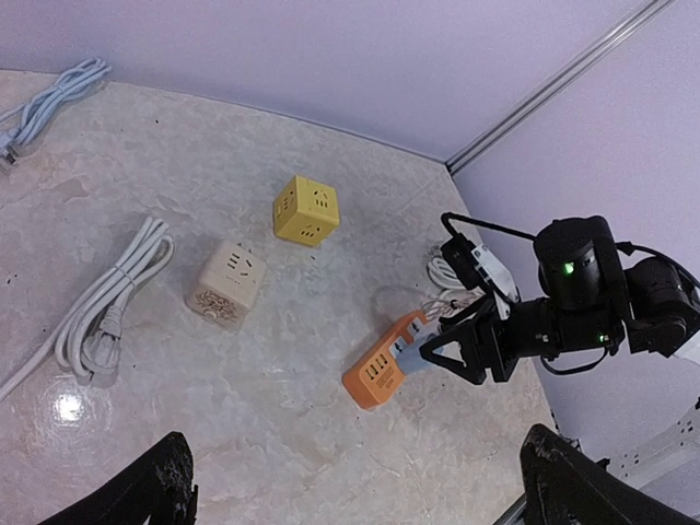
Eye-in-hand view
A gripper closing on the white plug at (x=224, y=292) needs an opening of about 5.5 centimeters.
